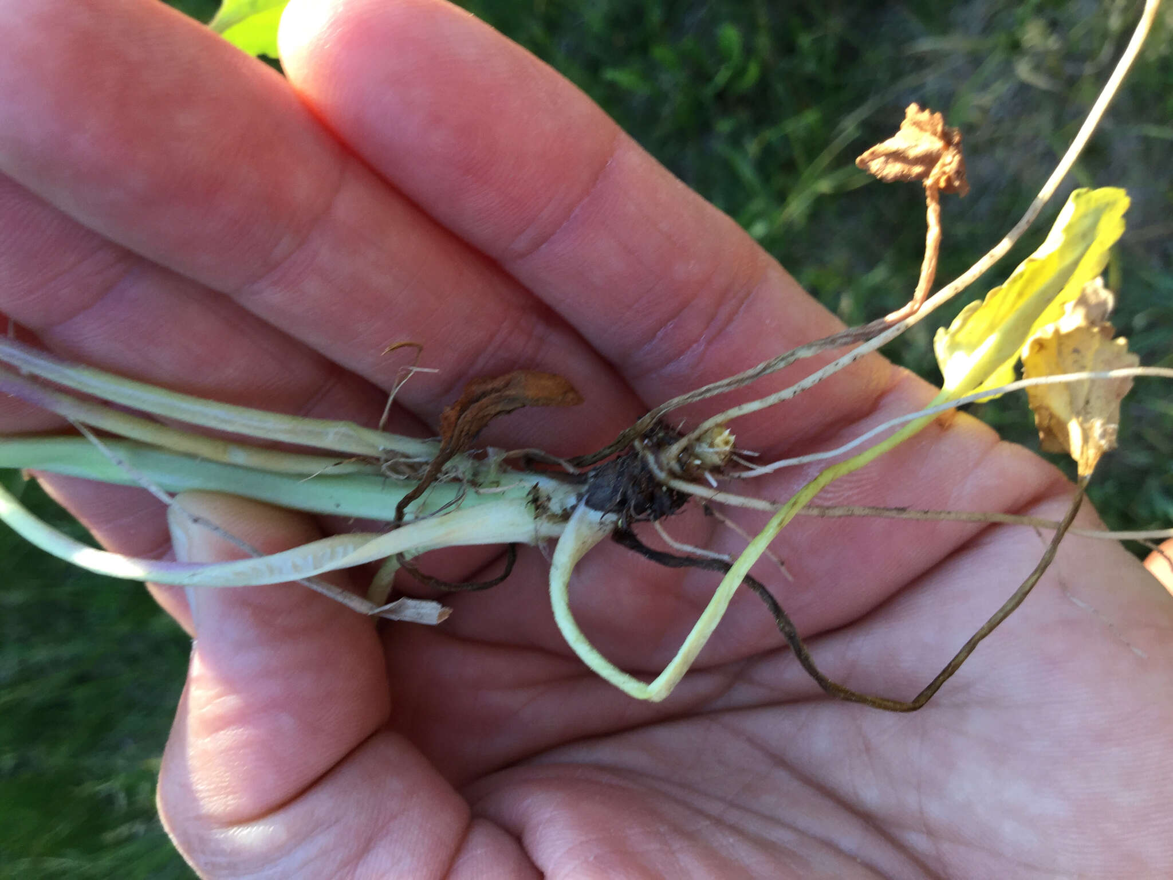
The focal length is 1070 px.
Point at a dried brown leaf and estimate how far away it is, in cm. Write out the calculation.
Location: (1086, 398)
Edge pixels: (1079, 473), (1084, 285)
Apparent size = sqrt((1084 - 1079)^2 + (473 - 285)^2) = 188 px
Real size: about 2.0 cm
Distance from the camera = focal length * real size / apparent size = 1070 * 2.0 / 188 = 11.4 cm
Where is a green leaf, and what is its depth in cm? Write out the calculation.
Location: (1031, 295)
Edge pixels: (944, 393), (1122, 191)
Apparent size = sqrt((1122 - 944)^2 + (393 - 191)^2) = 269 px
Real size: about 2.8 cm
Distance from the camera = focal length * real size / apparent size = 1070 * 2.8 / 269 = 11.1 cm
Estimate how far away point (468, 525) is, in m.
0.117
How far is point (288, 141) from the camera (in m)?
0.107
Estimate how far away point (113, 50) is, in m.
0.099
